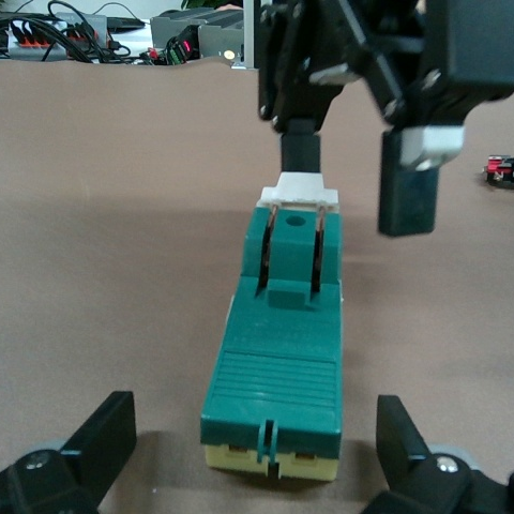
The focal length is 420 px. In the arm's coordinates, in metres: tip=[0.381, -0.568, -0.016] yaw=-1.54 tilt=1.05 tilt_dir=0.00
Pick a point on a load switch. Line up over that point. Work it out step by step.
Load switch: pixel (281, 353)
Where the gripper would land: (255, 418)
Offset right in the image: about 0.009 m
Offset up in the image: about -0.002 m
Image right, in the arm's axes = (cos(yaw), sin(yaw)) = (cos(-1.54), sin(-1.54)) = (0.031, -1.000)
Image up, in the arm's axes = (-sin(yaw), cos(yaw)) = (1.000, 0.031)
Move = offset right * image right + offset up * image up = 0.009 * (0.031, -1.000) + (-0.002) * (1.000, 0.031) = (-0.002, -0.009) m
Goal = tip + move = (0.381, -0.568) + (-0.002, -0.009) = (0.379, -0.577) m
Length of the move = sqrt((-0.002)^2 + (-0.009)^2) = 0.009 m
Lined up to begin with (within 0.02 m)? 0.009 < 0.02, so yes
